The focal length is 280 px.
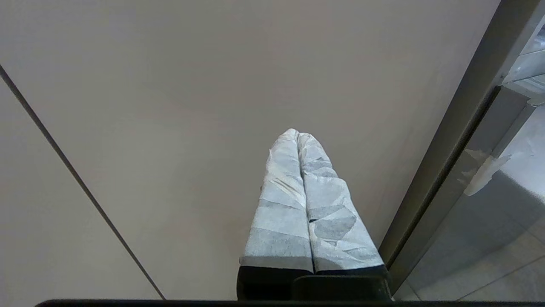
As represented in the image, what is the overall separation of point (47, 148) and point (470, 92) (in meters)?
0.54

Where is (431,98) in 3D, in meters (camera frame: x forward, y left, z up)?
(0.403, -0.232, 0.084)

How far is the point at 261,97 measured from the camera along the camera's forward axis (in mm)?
298

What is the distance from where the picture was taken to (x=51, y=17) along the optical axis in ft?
0.63

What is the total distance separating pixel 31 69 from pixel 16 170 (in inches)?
4.00

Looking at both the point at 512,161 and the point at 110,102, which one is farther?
the point at 512,161

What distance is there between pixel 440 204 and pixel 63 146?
0.61 m

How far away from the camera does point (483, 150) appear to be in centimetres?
43.9

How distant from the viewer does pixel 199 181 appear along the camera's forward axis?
1.134 feet

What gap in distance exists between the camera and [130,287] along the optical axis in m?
0.43

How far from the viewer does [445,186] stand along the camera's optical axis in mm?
522

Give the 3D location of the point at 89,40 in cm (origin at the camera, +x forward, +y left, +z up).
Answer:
(20.9, 14.0, 8.8)

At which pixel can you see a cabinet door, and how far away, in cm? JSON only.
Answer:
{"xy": [170, 85], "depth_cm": 25.5}

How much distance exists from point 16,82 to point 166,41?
0.11 meters

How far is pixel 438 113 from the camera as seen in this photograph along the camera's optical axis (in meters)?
0.44

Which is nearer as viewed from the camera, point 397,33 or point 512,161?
point 397,33

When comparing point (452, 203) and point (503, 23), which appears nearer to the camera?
point (503, 23)

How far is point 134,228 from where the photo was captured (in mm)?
354
